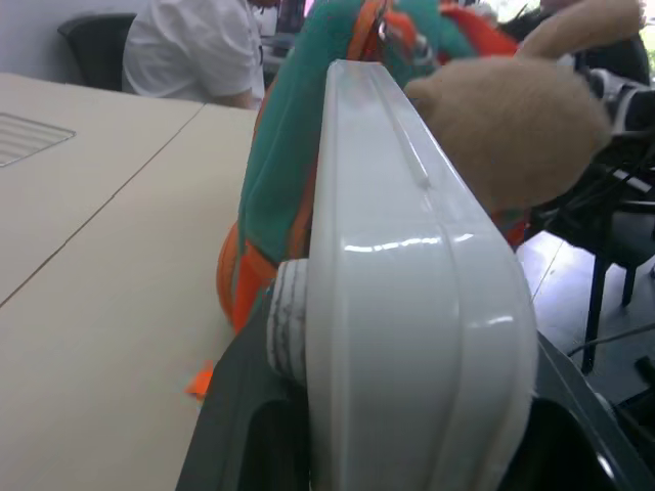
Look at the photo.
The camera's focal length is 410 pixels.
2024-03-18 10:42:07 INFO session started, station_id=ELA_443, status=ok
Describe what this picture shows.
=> A glossy white object fills the middle of the view, with a green and orange bag and a fuzzy tan item behind it, a pale table on the left, and a person in a white shirt in the background.
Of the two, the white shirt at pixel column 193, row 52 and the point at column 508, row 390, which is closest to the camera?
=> the point at column 508, row 390
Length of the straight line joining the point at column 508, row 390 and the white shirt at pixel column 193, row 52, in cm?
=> roughly 107.2 cm
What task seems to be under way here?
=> A gripper seems to be handling a glossy white object at the edge of a table.
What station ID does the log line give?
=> ELA_443
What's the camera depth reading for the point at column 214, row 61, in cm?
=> roughly 96.2 cm
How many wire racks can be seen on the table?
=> One, partly in view
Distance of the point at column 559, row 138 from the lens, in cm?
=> roughly 16.8 cm
